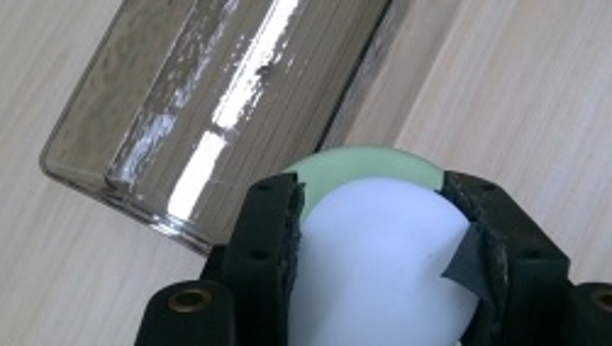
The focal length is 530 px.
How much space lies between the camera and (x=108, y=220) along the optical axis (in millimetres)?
399

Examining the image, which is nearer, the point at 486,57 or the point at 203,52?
the point at 486,57

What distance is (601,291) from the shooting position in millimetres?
70

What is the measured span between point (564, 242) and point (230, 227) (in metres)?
0.233

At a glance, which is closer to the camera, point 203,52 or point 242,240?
point 242,240

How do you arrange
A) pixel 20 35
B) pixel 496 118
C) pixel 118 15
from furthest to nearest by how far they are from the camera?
pixel 20 35, pixel 496 118, pixel 118 15

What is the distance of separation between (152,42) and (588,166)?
1.047 feet

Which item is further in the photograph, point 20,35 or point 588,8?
point 20,35

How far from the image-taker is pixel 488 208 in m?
0.093

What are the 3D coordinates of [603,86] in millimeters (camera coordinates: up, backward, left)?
(61, -365, -209)

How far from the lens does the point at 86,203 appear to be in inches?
15.87

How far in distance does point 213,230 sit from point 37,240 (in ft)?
0.451

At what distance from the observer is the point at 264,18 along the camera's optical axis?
40.4 centimetres

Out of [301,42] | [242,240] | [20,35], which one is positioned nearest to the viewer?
[242,240]

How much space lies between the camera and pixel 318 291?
0.297 ft

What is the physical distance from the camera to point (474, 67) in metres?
0.379

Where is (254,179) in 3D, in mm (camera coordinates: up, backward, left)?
(-5, -387, 37)

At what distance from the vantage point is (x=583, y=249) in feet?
1.149

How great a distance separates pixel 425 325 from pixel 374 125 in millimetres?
303

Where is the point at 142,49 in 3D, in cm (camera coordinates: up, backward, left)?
(8.6, -37.7, 11.4)

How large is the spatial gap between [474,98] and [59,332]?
1.138ft

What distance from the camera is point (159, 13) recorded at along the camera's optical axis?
377 mm
